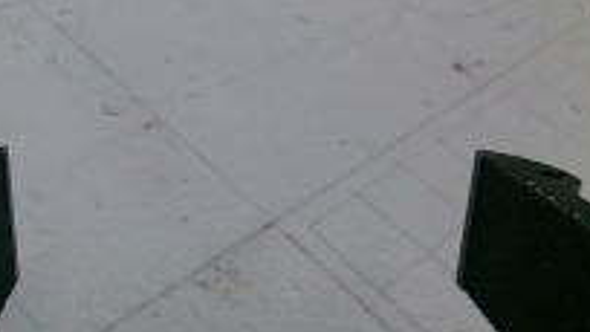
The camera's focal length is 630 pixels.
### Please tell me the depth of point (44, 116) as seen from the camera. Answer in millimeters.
Point (44, 116) sits about 174 mm away.

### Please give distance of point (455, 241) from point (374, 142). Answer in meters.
I get 0.039 m.

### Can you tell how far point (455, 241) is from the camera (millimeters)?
Around 176 mm.

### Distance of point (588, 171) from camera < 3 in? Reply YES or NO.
NO

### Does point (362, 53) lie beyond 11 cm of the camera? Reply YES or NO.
YES

